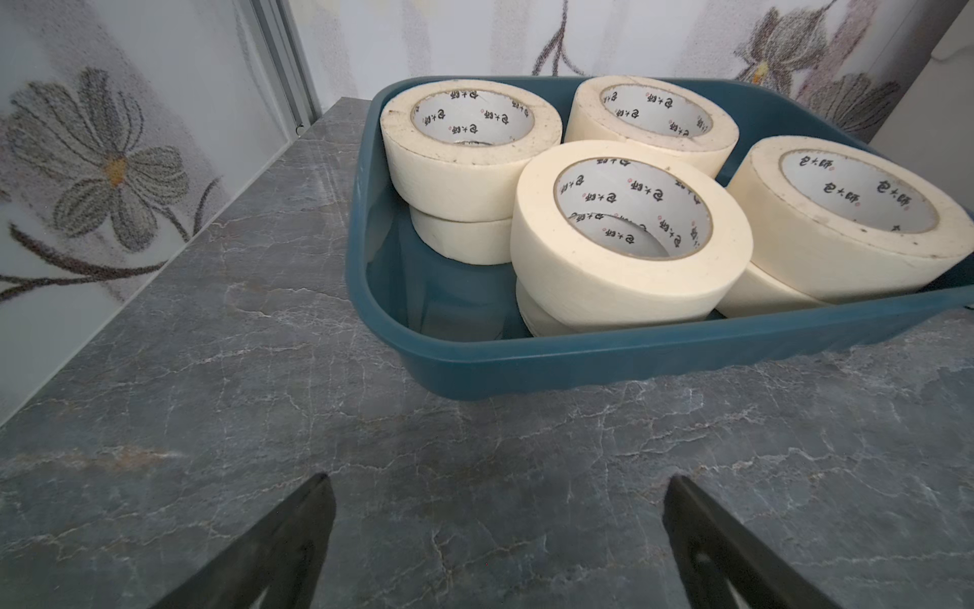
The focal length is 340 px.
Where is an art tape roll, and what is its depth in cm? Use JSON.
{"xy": [464, 132], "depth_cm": 24.7}
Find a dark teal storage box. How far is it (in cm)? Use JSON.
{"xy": [438, 305], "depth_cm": 22.5}
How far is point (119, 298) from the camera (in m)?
0.232
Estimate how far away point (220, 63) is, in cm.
30.3
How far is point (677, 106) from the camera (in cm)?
24.5
